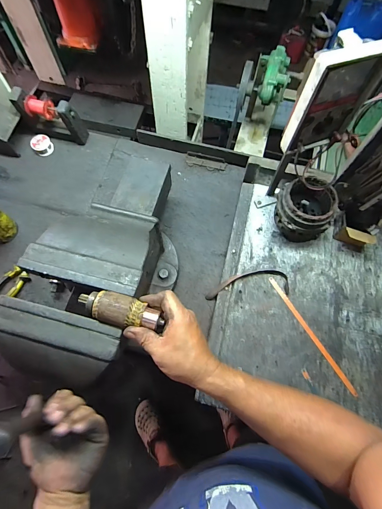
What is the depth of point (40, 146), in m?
0.846
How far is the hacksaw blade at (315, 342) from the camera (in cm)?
65.9
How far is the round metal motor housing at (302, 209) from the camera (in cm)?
70.5
